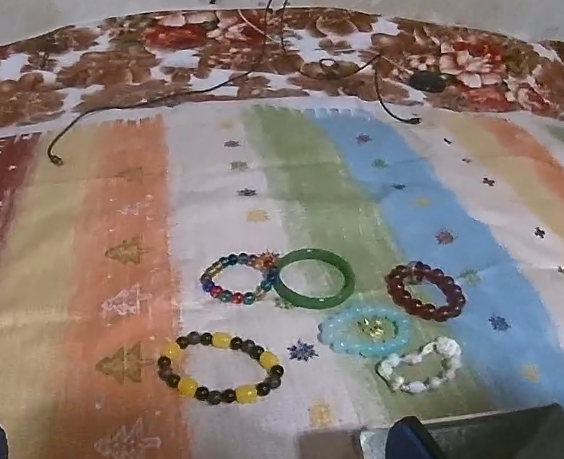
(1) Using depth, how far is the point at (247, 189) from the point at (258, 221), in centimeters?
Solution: 6.3 centimetres.
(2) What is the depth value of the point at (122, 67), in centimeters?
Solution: 81.3 centimetres.
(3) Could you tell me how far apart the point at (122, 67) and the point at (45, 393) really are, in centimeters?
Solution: 69.7 centimetres.
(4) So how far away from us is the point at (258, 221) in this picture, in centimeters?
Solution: 47.1 centimetres.
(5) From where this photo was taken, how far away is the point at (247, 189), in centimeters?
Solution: 52.0 centimetres.
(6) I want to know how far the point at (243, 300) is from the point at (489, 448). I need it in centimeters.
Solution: 22.4 centimetres.
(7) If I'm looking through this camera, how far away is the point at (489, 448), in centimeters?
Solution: 24.5 centimetres.
